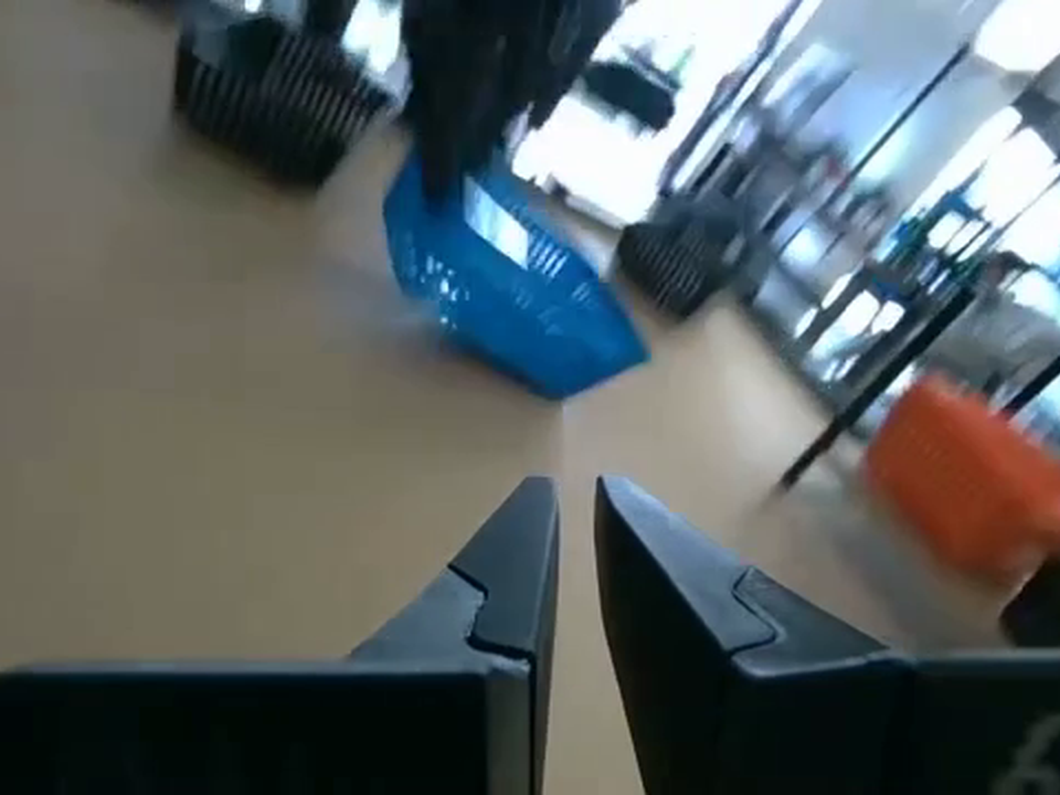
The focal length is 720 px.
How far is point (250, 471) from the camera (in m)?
0.24
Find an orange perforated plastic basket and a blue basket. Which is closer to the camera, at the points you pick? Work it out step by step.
Orange perforated plastic basket: at (997, 504), depth ≈ 40.9 cm
Blue basket: at (520, 297), depth ≈ 34.3 cm
Comparison: 34.3 < 40.9
Closer to the camera: blue basket
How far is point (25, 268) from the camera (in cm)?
25.3
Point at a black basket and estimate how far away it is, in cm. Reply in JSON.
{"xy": [279, 98], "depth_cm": 37.6}
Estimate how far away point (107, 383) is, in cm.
23.5
